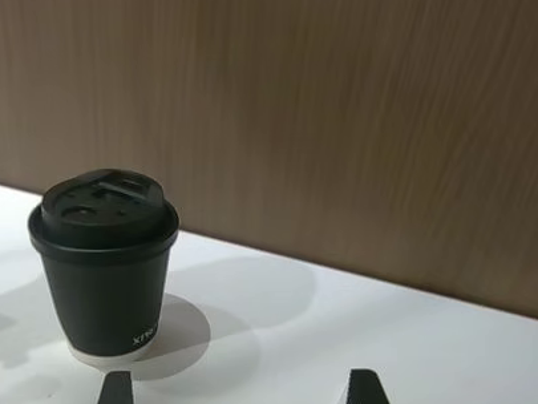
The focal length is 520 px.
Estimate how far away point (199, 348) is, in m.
0.365
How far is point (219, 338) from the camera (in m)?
0.375
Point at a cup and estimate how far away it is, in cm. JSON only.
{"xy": [104, 227], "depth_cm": 28.0}
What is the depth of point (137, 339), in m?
0.336
